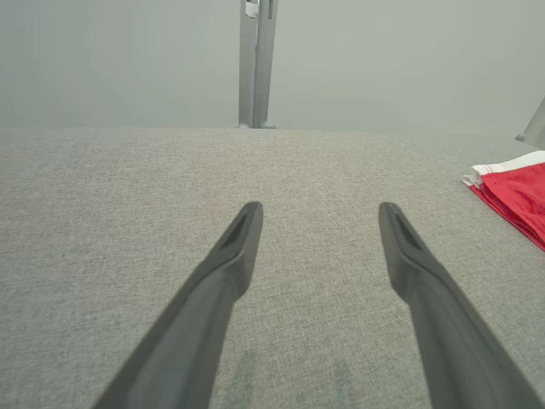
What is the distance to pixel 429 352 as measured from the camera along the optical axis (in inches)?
2.45

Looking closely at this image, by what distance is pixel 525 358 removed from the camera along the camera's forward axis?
6.06 inches

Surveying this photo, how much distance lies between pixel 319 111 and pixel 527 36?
656 millimetres

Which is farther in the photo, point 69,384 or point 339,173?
point 339,173

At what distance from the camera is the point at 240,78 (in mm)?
645

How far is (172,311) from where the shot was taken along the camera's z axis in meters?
0.07

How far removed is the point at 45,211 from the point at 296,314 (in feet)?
0.62

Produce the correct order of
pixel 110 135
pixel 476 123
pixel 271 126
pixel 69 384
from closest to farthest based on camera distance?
1. pixel 69 384
2. pixel 110 135
3. pixel 271 126
4. pixel 476 123

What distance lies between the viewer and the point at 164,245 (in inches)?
7.93

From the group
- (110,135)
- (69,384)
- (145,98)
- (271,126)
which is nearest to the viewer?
(69,384)

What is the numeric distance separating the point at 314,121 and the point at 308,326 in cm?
66.9

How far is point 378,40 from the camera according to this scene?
65.5cm

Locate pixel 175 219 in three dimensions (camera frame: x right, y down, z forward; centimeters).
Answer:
(-7.0, 1.0, 22.2)

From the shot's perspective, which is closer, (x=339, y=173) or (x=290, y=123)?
(x=339, y=173)

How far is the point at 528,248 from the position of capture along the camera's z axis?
22.7cm

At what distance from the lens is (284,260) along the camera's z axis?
19.7 cm

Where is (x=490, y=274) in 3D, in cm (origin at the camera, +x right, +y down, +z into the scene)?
(16.5, 5.4, 20.0)

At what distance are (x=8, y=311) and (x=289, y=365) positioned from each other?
0.15m

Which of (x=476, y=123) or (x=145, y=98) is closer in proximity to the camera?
(x=145, y=98)

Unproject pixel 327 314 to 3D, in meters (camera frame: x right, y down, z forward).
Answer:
(0.033, 0.065, 0.169)

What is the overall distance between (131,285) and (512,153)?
54.6 centimetres

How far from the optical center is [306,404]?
135 mm

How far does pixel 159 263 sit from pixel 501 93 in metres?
1.09
